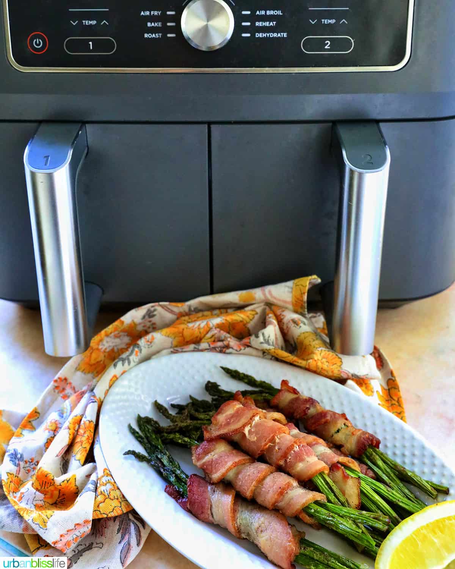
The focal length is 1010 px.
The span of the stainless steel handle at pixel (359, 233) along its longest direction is 162 mm.
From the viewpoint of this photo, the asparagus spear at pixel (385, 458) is 677 mm away.
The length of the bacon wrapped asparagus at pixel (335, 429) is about 176 mm.
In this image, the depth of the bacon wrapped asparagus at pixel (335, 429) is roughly 689 mm.
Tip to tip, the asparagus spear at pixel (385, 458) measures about 171 mm.
